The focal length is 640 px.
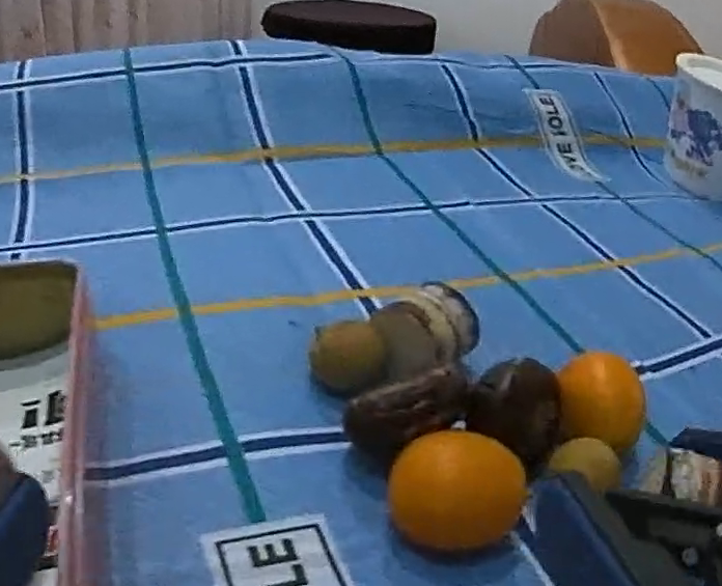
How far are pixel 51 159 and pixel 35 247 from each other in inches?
3.77

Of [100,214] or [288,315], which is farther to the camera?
[100,214]

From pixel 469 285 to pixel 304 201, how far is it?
0.112m

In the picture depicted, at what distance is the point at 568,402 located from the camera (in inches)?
8.23

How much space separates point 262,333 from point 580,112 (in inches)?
13.99

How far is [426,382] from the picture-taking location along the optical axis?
0.629ft

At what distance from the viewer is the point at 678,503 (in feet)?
0.499

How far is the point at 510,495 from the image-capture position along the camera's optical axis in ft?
0.554

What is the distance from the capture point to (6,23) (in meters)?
1.133

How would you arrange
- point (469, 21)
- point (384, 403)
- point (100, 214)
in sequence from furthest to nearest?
1. point (469, 21)
2. point (100, 214)
3. point (384, 403)

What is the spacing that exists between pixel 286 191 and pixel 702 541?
0.290 m

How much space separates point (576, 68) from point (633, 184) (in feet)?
0.409

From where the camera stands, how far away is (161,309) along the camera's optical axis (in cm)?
25.7

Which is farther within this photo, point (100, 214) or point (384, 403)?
point (100, 214)

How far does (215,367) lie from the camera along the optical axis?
231 millimetres

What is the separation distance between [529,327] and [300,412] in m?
0.115

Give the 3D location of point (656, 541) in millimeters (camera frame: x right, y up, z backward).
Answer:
(81, -65, -148)

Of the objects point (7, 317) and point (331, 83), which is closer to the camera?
point (7, 317)

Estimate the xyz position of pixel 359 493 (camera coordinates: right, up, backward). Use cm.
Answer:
(0.0, -6.2, -19.1)

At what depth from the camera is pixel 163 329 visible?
247 millimetres

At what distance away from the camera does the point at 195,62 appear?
0.407 meters

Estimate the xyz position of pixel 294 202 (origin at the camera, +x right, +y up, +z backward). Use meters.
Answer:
(-0.037, 0.051, -0.355)

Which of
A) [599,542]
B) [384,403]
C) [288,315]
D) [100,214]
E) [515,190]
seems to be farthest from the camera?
[515,190]
